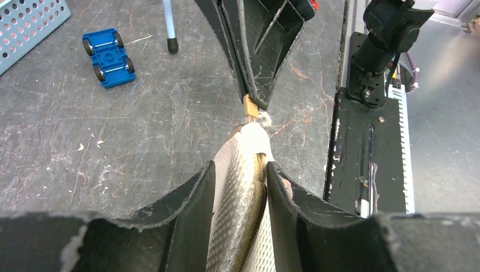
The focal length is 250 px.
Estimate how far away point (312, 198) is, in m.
0.091
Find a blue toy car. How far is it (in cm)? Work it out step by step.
Pixel: (108, 58)
Endpoints: (92, 64), (125, 50)
Size in pixels = √((125 − 92)² + (64 − 50)²) = 36 px
Physical size ≈ 5.6 cm
Distance = focal length × physical size ÷ size in pixels = 250 × 5.6 ÷ 36 = 38.9 cm
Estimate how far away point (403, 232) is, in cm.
3.2
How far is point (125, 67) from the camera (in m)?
0.400
